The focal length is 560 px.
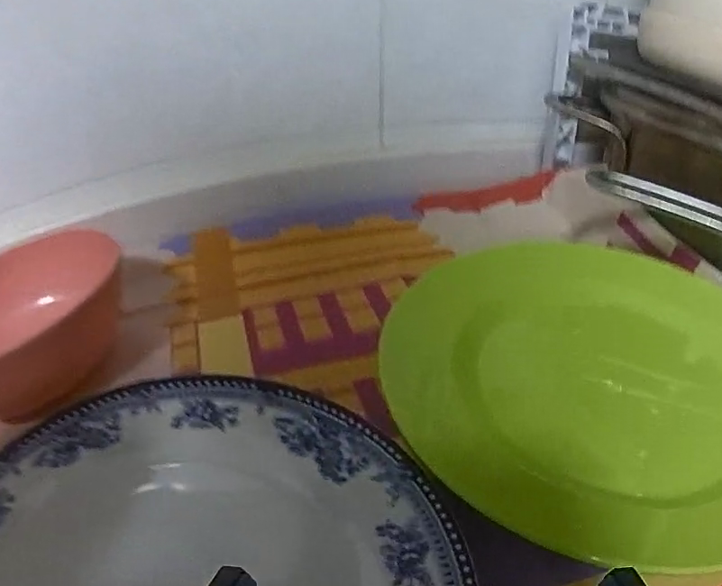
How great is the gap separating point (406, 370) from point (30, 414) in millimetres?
183

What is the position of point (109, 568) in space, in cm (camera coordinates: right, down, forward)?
(-9.3, 9.2, 16.6)

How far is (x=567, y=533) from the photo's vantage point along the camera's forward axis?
0.503 feet

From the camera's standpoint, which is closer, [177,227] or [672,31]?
[672,31]

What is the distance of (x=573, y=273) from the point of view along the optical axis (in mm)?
297

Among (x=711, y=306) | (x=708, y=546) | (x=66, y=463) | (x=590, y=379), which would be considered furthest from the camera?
(x=711, y=306)

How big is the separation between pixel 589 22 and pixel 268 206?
263mm

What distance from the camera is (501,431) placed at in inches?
8.17

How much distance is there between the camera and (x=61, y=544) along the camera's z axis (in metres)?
0.17

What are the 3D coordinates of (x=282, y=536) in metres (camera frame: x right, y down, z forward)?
(-0.028, 0.081, 0.174)

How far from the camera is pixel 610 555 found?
143 mm

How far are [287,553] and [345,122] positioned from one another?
297 millimetres

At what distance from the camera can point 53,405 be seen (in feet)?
0.79

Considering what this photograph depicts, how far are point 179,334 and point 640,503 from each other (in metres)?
0.23

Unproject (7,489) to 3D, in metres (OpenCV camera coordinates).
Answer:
(-0.149, 0.070, 0.186)

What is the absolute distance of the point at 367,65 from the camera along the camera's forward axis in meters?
0.36

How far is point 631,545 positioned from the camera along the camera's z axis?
0.15 m

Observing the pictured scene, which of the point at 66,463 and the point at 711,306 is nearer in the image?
the point at 66,463

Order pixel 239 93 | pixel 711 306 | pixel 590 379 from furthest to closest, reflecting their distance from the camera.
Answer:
pixel 239 93 > pixel 711 306 > pixel 590 379

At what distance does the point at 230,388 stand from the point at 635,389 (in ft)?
0.59

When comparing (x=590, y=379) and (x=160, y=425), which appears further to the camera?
(x=590, y=379)

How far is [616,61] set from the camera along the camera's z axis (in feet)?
1.06

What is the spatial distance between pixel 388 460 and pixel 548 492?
0.06 m
